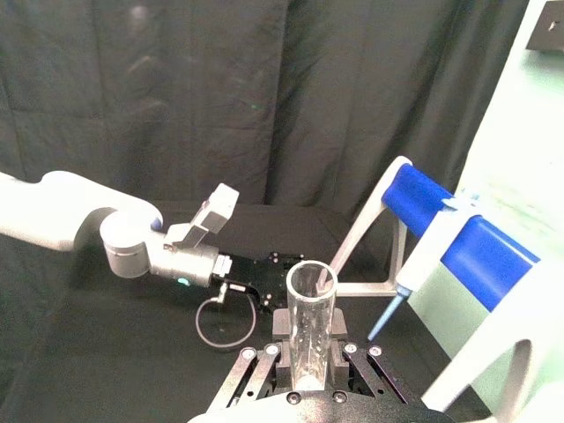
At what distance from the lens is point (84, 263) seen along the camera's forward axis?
1.981 feet

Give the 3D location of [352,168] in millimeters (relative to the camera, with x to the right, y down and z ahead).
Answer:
(183, -112, 898)

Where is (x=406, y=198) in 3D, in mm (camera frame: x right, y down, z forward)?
(183, -19, 506)

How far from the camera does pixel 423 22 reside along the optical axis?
2.441ft

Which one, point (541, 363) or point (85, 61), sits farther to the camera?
point (85, 61)

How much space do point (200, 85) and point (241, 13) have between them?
0.166 metres

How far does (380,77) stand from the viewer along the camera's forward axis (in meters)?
0.789

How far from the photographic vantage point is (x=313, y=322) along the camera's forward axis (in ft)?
0.496

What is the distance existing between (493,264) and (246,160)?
1.969 feet

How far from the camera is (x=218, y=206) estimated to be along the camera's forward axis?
36.7 centimetres

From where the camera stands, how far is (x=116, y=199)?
47.7 centimetres

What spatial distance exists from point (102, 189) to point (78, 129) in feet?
1.197

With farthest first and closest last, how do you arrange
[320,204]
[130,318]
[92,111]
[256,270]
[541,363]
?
[320,204] > [92,111] > [130,318] > [256,270] > [541,363]

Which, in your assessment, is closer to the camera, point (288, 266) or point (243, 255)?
point (288, 266)

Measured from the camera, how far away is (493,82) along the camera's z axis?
773mm

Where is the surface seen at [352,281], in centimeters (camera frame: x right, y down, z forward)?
(14.1, 13.9, 69.4)

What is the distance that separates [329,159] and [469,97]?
34.7 cm

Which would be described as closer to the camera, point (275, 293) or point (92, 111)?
point (275, 293)

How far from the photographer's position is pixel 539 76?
714 millimetres

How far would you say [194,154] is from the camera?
0.814 m

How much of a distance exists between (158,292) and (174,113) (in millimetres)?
398

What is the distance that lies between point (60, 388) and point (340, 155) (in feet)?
2.359

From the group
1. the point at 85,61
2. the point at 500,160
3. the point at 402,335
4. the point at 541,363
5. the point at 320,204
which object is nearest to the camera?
the point at 541,363
